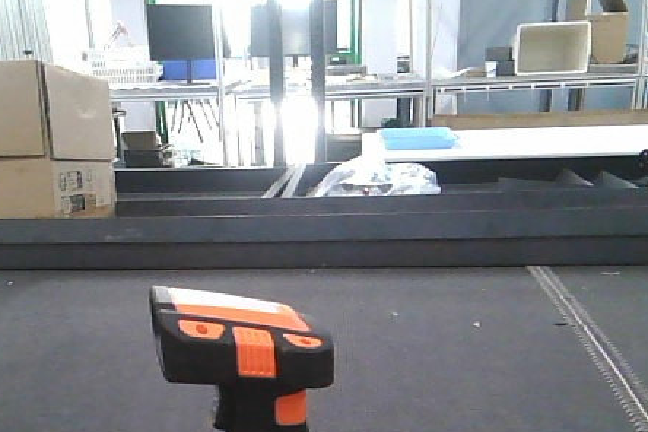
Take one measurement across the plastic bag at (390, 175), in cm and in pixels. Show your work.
Actual size ≈ 26.4 cm
Endpoints: (325, 177), (433, 174)
Apparent size = sqrt((433 - 325)^2 + (177 - 174)^2) = 108 px
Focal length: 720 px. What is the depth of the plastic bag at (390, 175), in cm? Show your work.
Distance = focal length * actual size / apparent size = 720 * 26.4 / 108 = 176.0 cm
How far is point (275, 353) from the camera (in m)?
0.36
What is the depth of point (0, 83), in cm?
103.2
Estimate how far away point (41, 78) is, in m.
1.03
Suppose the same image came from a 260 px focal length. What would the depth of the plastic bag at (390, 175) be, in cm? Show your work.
Distance = focal length * actual size / apparent size = 260 * 26.4 / 108 = 63.6 cm
